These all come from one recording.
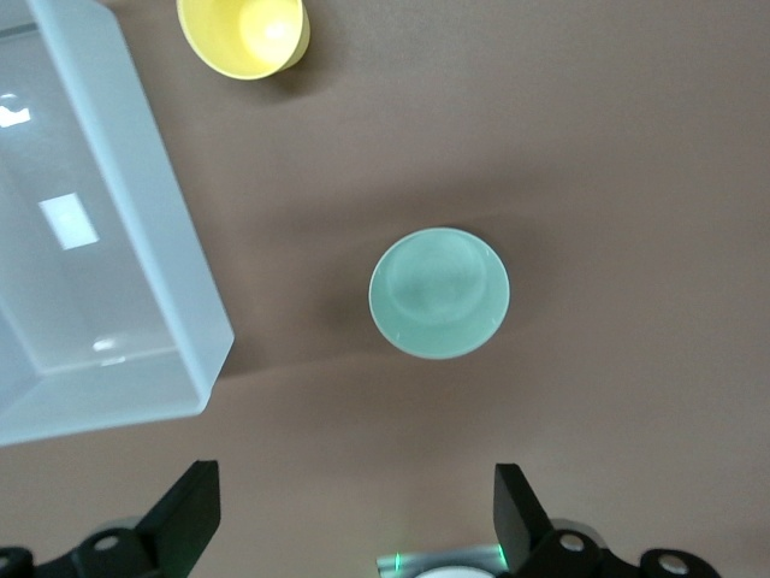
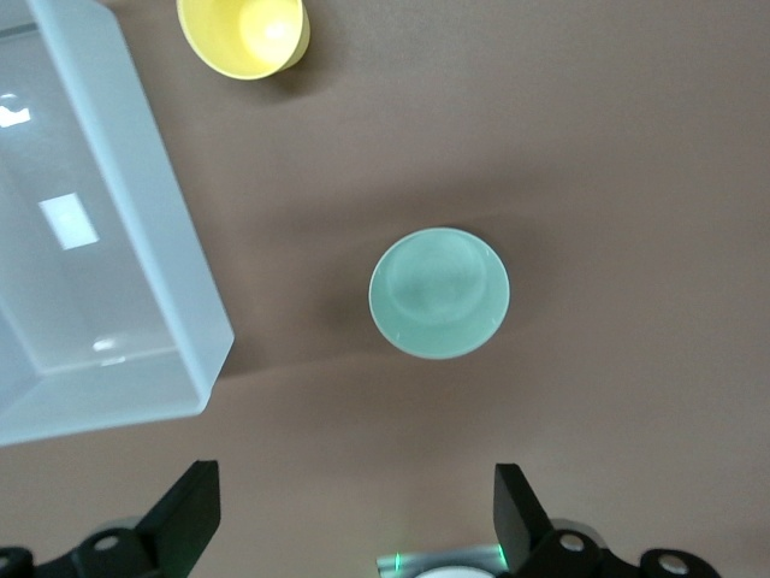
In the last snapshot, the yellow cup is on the left.
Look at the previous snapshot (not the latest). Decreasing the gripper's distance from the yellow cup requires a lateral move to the left.
